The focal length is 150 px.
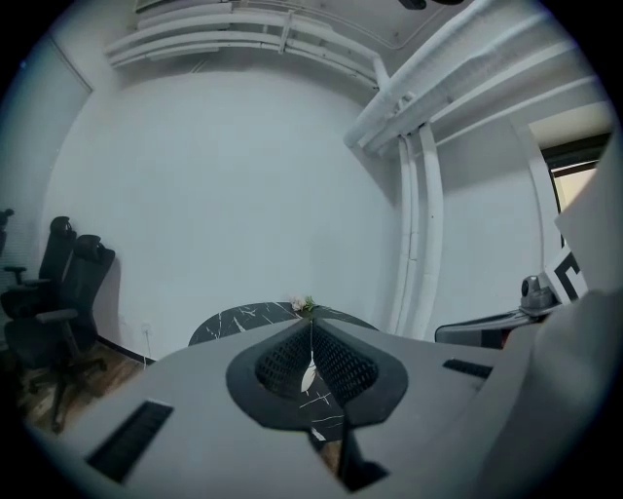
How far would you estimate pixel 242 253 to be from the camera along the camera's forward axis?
890 millimetres

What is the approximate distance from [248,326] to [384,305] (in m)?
1.17

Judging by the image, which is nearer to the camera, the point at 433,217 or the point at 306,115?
the point at 433,217

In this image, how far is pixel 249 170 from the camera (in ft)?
2.96

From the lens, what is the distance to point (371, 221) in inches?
47.31

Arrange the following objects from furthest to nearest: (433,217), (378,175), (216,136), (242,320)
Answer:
1. (378,175)
2. (216,136)
3. (433,217)
4. (242,320)

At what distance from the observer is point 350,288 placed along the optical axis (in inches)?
44.39

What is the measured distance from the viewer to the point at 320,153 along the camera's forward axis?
106.9cm

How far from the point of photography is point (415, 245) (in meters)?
0.81

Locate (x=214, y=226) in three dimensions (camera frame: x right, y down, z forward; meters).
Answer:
(-0.613, -0.129, 0.836)

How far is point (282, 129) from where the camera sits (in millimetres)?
974

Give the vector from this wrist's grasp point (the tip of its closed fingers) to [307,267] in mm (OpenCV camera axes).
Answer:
(-38, 90, 909)

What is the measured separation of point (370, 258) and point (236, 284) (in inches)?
40.84

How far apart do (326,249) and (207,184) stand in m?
0.93

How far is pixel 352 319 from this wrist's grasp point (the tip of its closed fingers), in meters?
0.82

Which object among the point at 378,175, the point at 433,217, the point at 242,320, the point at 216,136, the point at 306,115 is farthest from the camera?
the point at 378,175

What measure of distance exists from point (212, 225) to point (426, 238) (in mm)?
1311

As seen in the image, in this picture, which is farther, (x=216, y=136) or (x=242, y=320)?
(x=216, y=136)

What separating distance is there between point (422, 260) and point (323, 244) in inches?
26.23

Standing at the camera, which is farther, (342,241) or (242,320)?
(342,241)

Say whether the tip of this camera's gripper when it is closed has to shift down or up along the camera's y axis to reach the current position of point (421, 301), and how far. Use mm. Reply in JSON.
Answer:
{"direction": "down", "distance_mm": 258}

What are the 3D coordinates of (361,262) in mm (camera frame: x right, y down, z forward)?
(408, 128, 1163)

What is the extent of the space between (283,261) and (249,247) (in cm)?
24.1

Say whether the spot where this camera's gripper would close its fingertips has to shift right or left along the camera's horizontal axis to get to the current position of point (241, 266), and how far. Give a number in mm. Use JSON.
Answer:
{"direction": "left", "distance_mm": 450}

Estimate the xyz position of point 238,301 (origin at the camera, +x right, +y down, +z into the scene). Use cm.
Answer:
(-47.6, 35.6, 87.2)

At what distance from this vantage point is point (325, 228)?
1066mm

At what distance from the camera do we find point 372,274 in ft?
3.92
